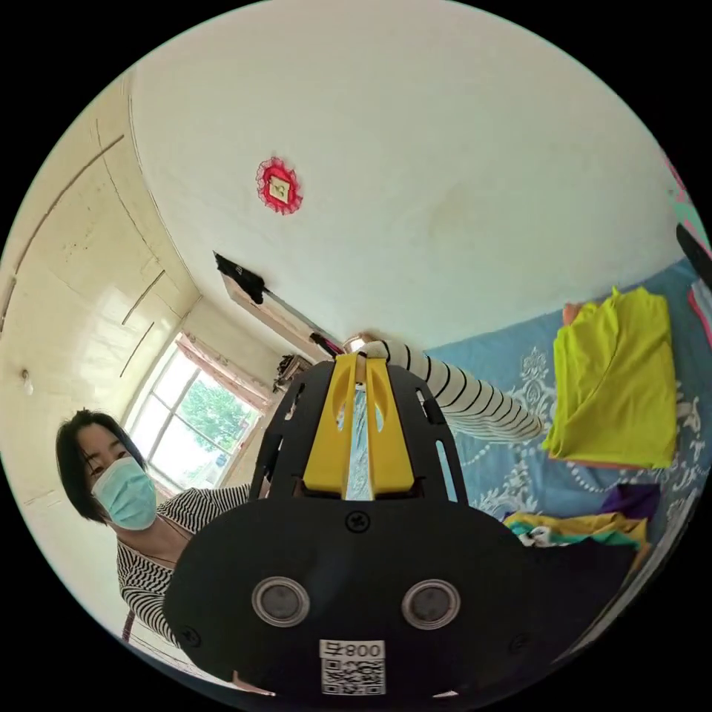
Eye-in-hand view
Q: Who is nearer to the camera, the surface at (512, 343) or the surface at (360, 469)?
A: The surface at (512, 343)
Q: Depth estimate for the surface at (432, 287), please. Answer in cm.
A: Around 83.6 cm
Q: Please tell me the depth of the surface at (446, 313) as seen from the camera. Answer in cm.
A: Around 92.4 cm
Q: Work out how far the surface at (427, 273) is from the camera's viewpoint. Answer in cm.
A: Around 78.3 cm
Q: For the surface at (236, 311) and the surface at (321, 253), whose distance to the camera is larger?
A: The surface at (236, 311)
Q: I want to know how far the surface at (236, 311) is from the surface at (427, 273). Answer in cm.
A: Around 373.4 cm
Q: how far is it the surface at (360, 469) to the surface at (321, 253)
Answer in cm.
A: Around 118.9 cm
